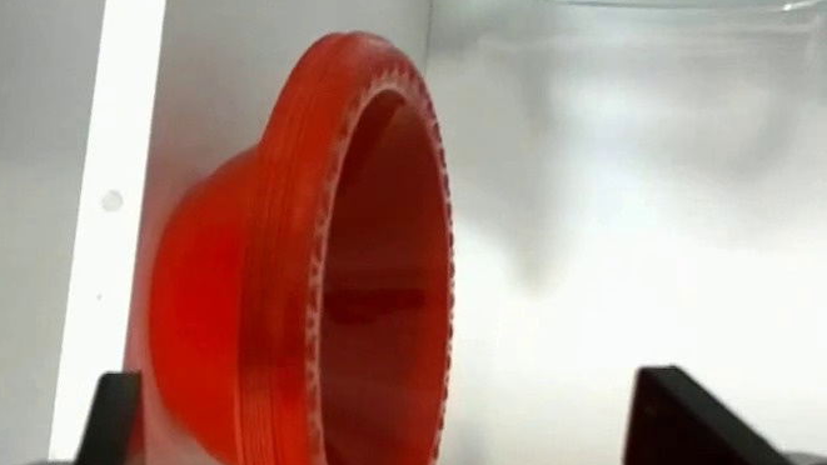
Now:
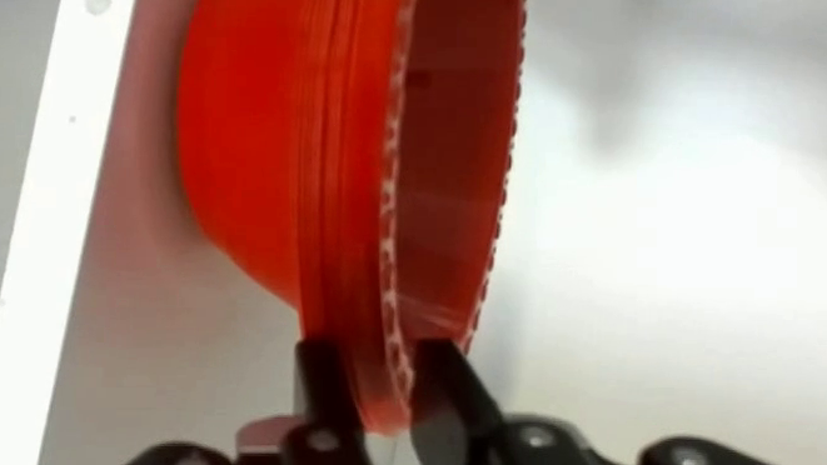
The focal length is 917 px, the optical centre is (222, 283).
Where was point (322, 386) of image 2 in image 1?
on the gripper
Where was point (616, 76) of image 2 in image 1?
[536, 194]
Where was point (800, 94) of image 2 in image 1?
[693, 195]
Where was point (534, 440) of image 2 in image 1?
on the gripper
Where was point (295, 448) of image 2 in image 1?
on the gripper
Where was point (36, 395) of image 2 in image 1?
out of view
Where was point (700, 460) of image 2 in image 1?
on the gripper
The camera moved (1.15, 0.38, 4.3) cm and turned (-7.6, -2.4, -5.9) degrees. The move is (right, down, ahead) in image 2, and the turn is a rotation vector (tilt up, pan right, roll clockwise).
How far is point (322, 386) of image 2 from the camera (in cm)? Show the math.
Match in image 1: it moves with the camera, so can't triangulate
Depth by eye ≈ 14.6 cm
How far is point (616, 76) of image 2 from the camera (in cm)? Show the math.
Match in image 1: (536, 194)
Lens distortion: small
With the camera's turn undone = (536, 194) rotated by (7.6, 2.4, 5.9) degrees = (601, 103)
Parallax in y = 103 - 76 = 27 px
Pixels from centre = 103 - 283 = -180 px
Depth = (focal length · move down - pixels from centre · move ahead) / parallax = (917 · 0.38 - (-180) · 4.3) / 27 = (348.46 - (-774)) / 27 = 1122.46 / 27 = 41.6 cm
